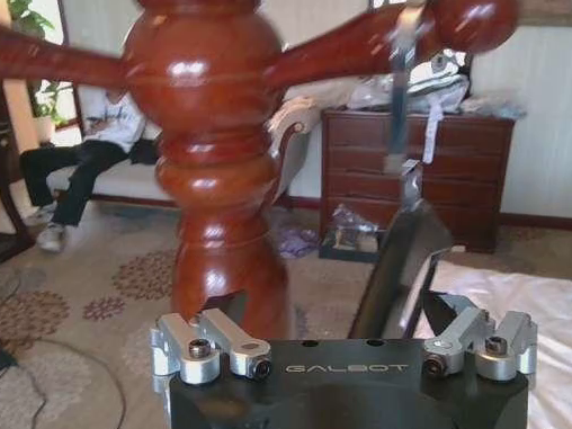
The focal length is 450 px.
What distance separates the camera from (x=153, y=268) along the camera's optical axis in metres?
2.768

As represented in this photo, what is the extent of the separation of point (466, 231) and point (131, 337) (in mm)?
2108

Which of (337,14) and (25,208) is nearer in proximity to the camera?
(337,14)

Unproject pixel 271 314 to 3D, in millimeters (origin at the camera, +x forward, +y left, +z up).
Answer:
(298, 9, -66)

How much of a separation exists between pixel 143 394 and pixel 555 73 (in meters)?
3.052

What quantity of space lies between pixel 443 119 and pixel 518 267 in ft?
3.408

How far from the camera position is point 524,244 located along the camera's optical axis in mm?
2958

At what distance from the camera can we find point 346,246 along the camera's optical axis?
285.3 cm

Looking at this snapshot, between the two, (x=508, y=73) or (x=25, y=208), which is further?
(x=25, y=208)

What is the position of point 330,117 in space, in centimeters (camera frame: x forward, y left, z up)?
(281.5, -28.7, 62.1)

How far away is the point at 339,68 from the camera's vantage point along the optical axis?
0.199 m

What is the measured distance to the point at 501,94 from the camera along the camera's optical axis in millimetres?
2764

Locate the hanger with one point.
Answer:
(394, 267)

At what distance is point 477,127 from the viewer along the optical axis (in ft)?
8.534

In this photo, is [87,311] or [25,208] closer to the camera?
[87,311]

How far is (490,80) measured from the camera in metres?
2.928

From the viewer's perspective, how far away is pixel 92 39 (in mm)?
3576

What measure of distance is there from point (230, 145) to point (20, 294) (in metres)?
2.747
